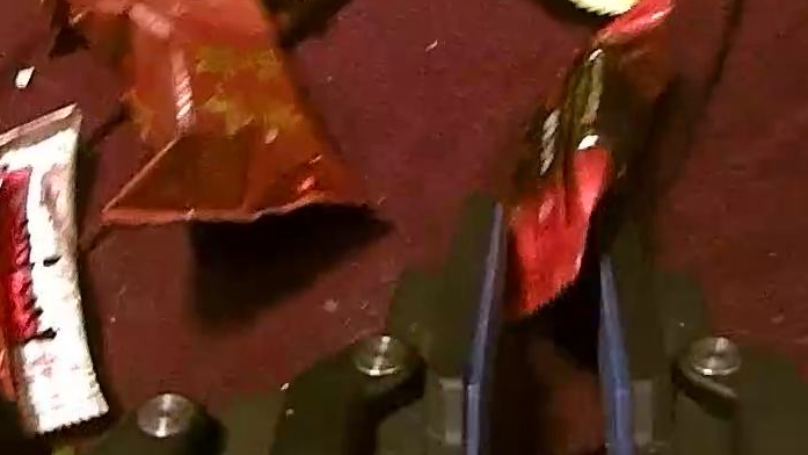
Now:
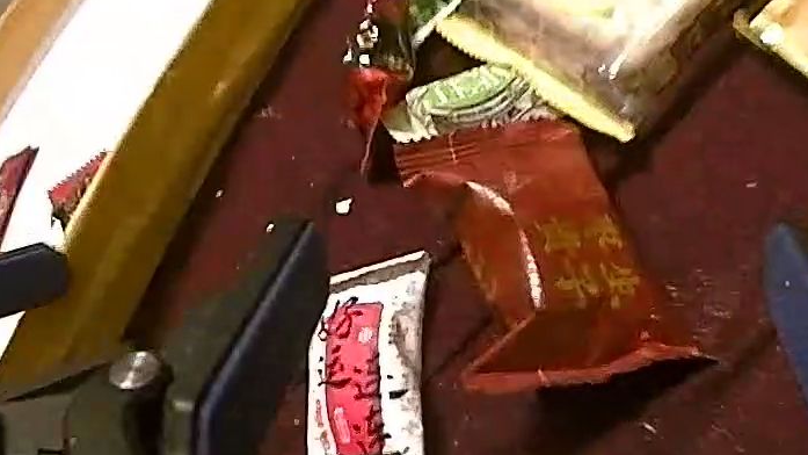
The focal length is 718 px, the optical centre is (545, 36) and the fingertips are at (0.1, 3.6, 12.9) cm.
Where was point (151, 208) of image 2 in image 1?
out of view
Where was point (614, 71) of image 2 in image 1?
out of view
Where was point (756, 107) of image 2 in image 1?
out of view
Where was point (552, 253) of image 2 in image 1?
[204, 74]
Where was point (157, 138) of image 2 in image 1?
out of view
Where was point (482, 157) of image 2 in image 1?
out of view
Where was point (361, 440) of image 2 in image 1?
[17, 320]
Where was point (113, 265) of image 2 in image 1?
out of view
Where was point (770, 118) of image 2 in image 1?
out of view
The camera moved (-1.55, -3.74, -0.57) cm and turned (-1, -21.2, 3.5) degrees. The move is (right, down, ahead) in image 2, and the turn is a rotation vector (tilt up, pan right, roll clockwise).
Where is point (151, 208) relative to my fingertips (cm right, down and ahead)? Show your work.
In image 1: out of view, so can't triangulate
Depth by eye ≈ 21.4 cm
Right of the camera ≈ -13.5 cm
Down from the camera ≈ 5.9 cm
Offset = (right, down, depth) - fingertips = (-13.5, 5.9, 21.4) - (0.1, 3.6, 12.9) = (-13.6, 2.3, 8.5) cm
Would closing now pinch that exact spot? no
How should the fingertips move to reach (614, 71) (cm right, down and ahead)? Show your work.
In image 1: out of view, so can't triangulate
Depth by eye ≈ 18.7 cm
Right of the camera = (x - centre x) * depth / focal length = (614 - 545) * 18.7 / 718 = 1.8 cm
Down from the camera = (y - centre y) * depth / focal length = (71 - 36) * 18.7 / 718 = 0.9 cm
Offset = (right, down, depth) - fingertips = (1.8, 0.9, 18.7) - (0.1, 3.6, 12.9) = (1.7, -2.7, 5.8) cm
Would closing now pinch that exact spot? no
